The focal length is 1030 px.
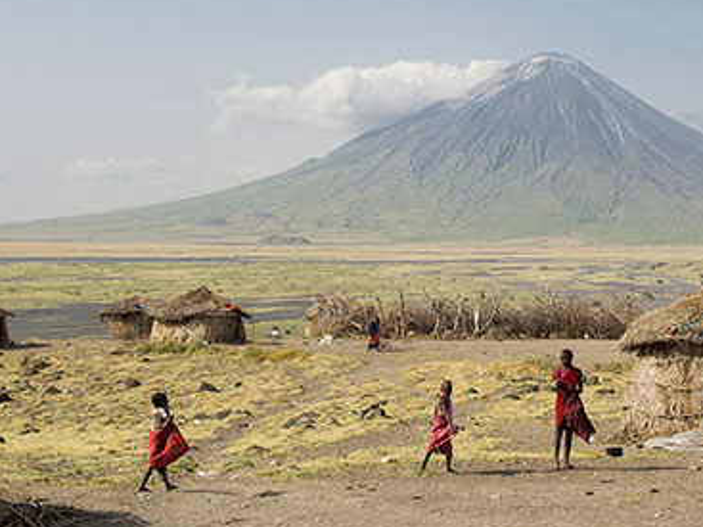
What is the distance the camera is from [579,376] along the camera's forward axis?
44.9 ft

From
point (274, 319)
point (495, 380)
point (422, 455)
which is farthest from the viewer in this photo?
point (274, 319)

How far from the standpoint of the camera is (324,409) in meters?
21.2

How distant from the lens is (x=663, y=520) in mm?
10916

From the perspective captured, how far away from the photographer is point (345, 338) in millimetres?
35448

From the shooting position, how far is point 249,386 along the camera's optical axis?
25.0 metres

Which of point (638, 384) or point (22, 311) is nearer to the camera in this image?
point (638, 384)

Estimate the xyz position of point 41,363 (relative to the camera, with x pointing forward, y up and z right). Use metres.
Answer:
(28.39, -2.75, -8.56)

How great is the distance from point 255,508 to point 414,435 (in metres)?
6.34

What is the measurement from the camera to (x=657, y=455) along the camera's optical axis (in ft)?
50.2

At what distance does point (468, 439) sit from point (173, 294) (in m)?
49.3

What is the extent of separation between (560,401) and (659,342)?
377 cm

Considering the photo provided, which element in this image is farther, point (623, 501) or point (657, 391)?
point (657, 391)

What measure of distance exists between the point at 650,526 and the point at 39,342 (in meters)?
28.1

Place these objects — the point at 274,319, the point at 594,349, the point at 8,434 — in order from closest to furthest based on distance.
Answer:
the point at 8,434, the point at 594,349, the point at 274,319

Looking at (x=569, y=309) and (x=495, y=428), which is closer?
(x=495, y=428)

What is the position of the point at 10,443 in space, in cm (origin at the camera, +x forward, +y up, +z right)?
(1885, -330, -625)

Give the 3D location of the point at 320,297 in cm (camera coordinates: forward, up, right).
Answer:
(3744, -126, -112)

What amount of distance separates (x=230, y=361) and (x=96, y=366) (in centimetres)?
370

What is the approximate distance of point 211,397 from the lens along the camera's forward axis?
77.6ft

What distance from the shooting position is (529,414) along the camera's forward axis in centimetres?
1969

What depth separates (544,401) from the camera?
21.0 m

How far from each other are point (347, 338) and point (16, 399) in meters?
13.7
